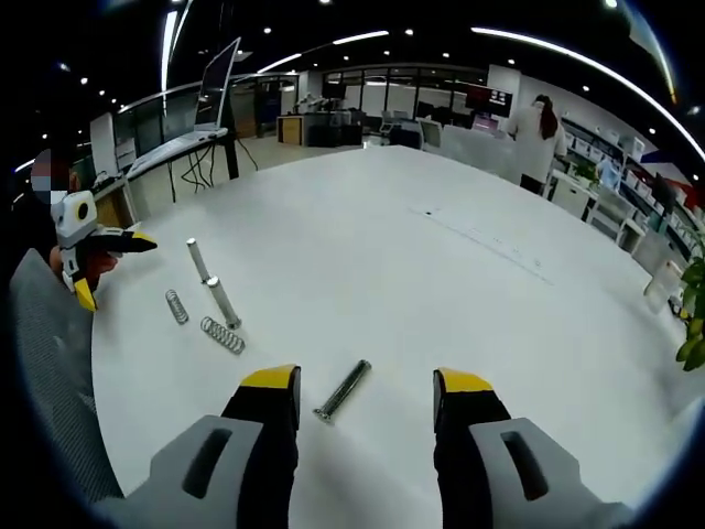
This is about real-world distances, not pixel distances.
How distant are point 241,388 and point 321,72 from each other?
7.217 meters

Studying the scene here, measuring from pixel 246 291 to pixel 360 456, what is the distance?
0.202 m

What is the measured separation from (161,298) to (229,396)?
0.175 m

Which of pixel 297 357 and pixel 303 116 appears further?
pixel 303 116

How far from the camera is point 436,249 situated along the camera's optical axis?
0.323 m

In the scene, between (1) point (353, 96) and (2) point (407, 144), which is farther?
(1) point (353, 96)

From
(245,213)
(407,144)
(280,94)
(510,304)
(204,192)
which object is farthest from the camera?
(280,94)

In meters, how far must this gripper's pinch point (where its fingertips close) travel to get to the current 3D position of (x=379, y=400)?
0.053

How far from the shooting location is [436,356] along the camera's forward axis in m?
0.192

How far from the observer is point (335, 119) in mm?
4326

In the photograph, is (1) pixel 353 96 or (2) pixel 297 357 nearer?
(2) pixel 297 357

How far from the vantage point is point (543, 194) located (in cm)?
182.6

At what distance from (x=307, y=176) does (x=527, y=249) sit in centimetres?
51.9

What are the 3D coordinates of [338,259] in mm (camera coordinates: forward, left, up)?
(292, 29, 12)

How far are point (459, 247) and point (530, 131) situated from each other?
2.118 meters

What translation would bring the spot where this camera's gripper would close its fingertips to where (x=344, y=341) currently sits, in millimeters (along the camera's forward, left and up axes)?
(76, 20, -2)

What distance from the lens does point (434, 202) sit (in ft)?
1.521

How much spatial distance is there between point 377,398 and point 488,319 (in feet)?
0.494

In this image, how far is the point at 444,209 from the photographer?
437 mm

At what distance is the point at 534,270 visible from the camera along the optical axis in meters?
0.302

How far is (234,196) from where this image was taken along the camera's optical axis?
45.0 centimetres

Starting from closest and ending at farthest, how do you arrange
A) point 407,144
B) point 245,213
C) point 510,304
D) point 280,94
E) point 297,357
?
point 297,357 → point 510,304 → point 245,213 → point 407,144 → point 280,94

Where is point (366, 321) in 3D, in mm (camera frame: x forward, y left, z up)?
(221, -4, -50)

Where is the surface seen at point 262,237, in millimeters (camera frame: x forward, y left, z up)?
(323, 147, 47)

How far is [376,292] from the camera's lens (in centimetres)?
25.1

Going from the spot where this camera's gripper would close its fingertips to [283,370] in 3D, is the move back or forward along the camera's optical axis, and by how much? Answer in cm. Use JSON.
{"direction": "back", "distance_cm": 2.8}

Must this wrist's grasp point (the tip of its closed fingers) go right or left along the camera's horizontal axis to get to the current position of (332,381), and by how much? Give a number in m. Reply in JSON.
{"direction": "left", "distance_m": 0.028}
